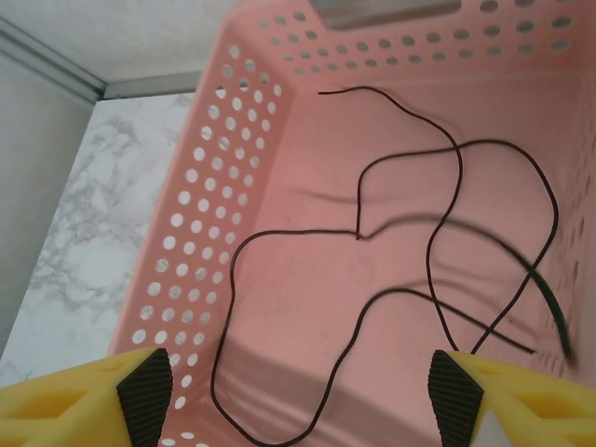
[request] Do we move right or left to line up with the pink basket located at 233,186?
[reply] left
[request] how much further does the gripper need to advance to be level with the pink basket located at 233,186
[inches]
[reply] around 7.0 inches
